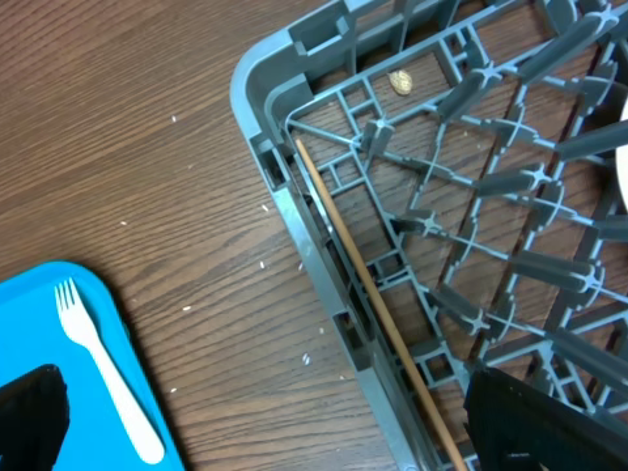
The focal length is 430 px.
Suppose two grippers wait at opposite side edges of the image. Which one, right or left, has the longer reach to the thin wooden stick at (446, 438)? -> Left
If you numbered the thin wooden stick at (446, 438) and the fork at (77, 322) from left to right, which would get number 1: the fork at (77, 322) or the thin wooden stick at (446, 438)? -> The fork
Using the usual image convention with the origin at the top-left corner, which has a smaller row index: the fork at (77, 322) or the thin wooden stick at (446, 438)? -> The fork
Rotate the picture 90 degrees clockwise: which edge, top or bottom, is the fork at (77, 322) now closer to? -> Top
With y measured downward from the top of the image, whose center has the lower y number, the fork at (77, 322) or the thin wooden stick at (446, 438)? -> The fork
